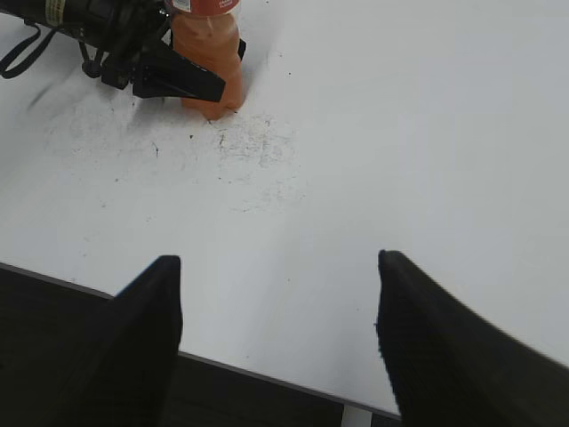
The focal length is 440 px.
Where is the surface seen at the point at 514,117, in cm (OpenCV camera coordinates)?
(23.2, -8.1, 44.9)

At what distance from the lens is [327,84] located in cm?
46.2

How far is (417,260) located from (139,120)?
0.929 ft

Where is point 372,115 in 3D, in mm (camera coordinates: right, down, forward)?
(87, -83, 442)

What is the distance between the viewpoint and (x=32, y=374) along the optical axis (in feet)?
0.226

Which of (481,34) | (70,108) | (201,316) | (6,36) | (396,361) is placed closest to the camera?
(396,361)

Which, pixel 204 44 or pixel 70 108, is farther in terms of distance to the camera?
pixel 70 108

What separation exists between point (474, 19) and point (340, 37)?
17.0 centimetres

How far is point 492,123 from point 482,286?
181mm

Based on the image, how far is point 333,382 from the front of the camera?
30.4 centimetres

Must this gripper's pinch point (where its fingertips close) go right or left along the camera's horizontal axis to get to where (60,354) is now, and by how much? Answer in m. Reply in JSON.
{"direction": "left", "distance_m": 0.037}

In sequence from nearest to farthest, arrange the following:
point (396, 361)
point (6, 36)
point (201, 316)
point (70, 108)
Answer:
point (396, 361) → point (201, 316) → point (70, 108) → point (6, 36)

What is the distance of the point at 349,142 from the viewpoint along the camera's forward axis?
16.59 inches

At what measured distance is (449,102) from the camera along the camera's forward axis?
0.456 m

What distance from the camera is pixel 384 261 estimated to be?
113 millimetres

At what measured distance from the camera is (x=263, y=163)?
15.81 inches

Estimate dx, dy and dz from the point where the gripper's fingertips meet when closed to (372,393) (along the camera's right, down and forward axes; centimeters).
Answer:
(6.0, 11.0, 18.1)

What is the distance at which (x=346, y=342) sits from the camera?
0.320m

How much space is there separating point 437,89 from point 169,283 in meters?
0.429

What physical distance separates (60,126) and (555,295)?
1.474ft

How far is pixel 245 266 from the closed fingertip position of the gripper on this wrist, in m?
0.229

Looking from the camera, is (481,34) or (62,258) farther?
(481,34)

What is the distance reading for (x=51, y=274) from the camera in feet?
1.083

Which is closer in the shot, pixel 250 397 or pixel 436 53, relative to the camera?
pixel 436 53

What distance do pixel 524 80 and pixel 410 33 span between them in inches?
5.35

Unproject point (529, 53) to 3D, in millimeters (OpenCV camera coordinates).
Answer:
(277, -163, 502)

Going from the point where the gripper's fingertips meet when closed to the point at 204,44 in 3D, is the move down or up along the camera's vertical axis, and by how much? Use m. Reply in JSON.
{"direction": "up", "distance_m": 0.141}
